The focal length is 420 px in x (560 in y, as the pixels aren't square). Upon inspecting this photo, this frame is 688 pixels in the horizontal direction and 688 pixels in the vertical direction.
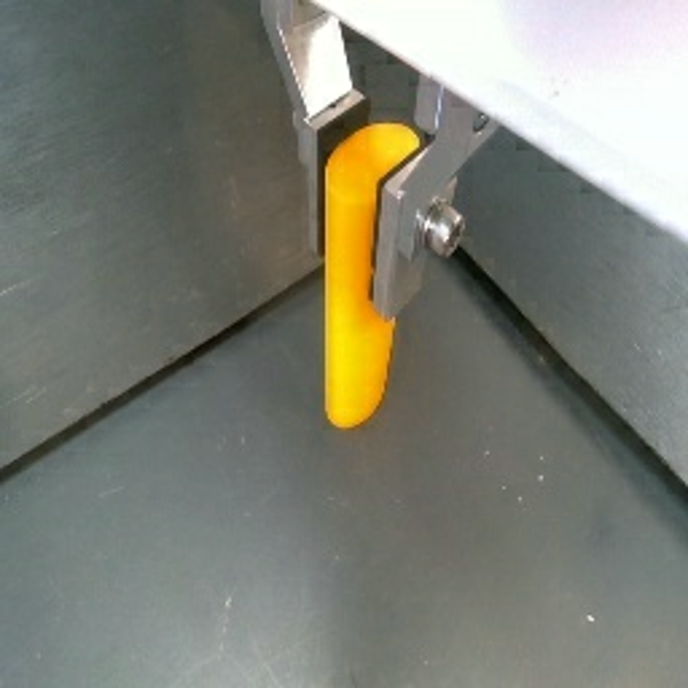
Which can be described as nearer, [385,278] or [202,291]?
[385,278]

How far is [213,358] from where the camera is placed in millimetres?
216

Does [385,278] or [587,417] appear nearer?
[385,278]

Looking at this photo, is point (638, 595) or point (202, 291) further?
point (202, 291)

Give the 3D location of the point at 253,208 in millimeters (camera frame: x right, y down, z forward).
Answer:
(-42, -53, 215)

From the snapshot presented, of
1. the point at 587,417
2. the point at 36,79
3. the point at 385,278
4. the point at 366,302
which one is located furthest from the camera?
the point at 587,417

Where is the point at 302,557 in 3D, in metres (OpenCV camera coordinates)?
(-0.014, 0.064, 0.171)

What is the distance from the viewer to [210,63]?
0.200 metres

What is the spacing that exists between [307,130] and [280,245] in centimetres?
9.5

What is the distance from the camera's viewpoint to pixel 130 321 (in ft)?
0.641

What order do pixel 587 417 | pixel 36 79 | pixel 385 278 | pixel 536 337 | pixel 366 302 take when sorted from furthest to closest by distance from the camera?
pixel 536 337, pixel 587 417, pixel 36 79, pixel 366 302, pixel 385 278

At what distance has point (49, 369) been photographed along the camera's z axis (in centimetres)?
18.3

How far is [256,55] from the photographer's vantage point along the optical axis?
0.209m

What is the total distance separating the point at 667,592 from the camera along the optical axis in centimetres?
16.5

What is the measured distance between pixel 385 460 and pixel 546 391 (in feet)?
0.284

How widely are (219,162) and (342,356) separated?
0.323 feet

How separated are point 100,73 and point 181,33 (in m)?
0.038

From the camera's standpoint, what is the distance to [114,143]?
18.6cm

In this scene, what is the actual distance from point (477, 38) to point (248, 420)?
0.159 m

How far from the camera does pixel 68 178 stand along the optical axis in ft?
0.590

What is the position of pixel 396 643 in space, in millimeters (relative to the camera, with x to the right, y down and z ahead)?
(23, 84, 157)

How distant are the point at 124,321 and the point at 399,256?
0.137 m

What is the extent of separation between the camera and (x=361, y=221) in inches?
5.09
